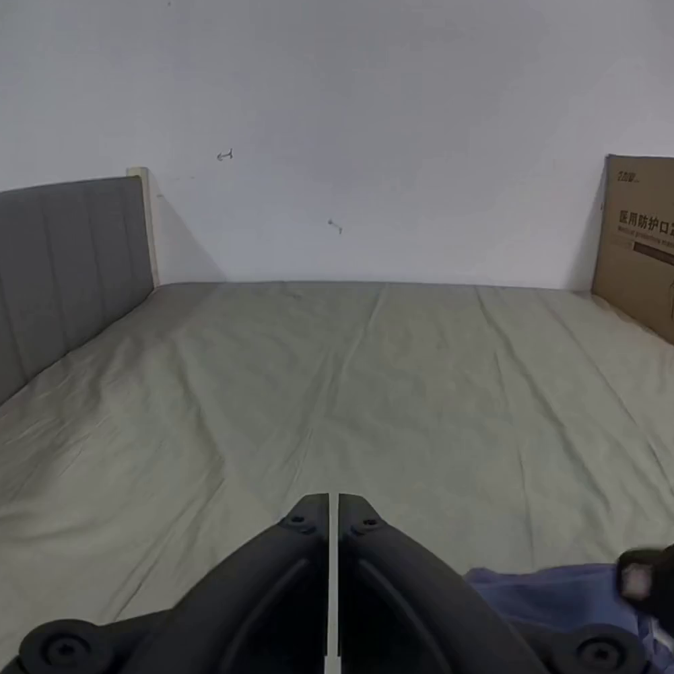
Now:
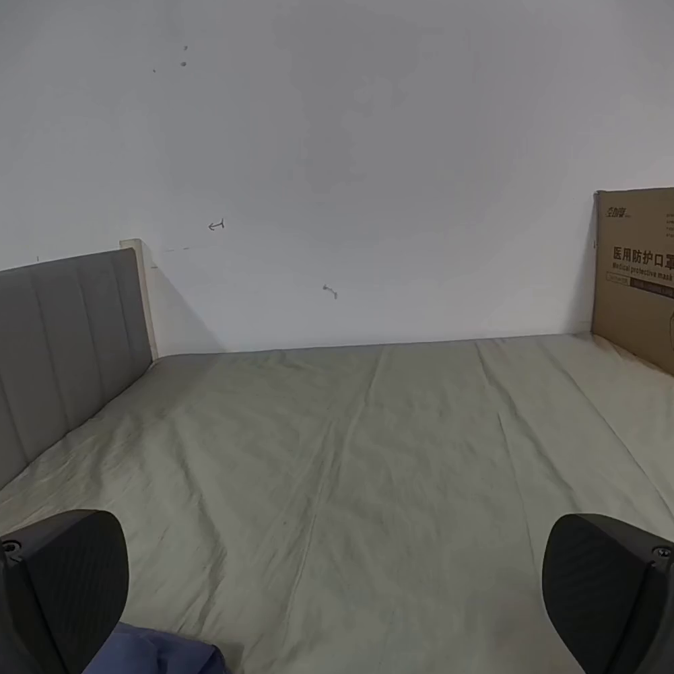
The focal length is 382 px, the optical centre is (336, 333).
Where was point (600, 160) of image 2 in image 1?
[615, 124]
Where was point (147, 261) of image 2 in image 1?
[152, 189]
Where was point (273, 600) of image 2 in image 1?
[267, 507]
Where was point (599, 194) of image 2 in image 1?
[610, 158]
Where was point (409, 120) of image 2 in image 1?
[426, 63]
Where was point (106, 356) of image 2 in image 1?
[108, 279]
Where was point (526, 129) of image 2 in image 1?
[544, 84]
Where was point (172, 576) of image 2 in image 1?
[167, 483]
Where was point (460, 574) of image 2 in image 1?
[452, 493]
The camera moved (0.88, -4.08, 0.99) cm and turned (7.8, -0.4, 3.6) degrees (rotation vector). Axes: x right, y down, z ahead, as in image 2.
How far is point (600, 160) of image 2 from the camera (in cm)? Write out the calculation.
Same point in image 1: (615, 124)
Lens distortion: too large to triangulate
Depth by eye ≈ 102.6 cm
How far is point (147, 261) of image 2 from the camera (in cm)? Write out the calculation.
Same point in image 1: (152, 189)
Lens distortion: too large to triangulate
Depth by eye ≈ 112.6 cm
